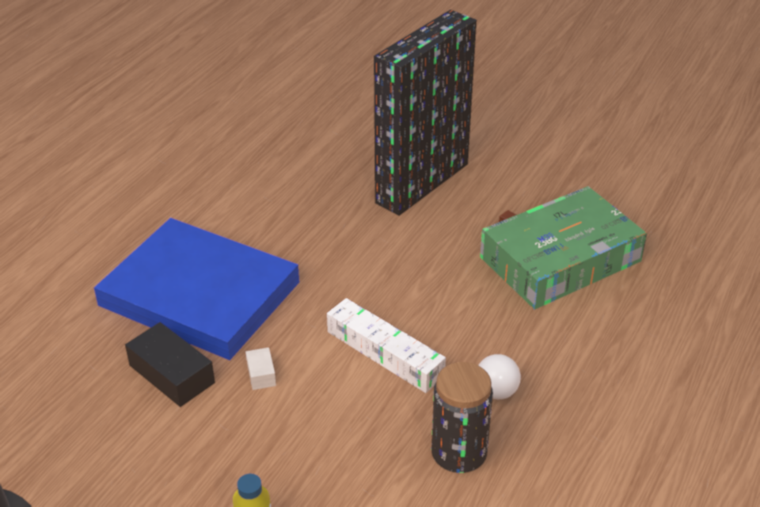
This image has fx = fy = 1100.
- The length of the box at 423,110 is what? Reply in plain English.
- 32 centimetres, roughly.
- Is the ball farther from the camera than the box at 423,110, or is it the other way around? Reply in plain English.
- I'd go with the box.
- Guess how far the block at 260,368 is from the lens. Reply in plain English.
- About 160 centimetres.
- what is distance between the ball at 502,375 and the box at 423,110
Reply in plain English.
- approx 50 centimetres
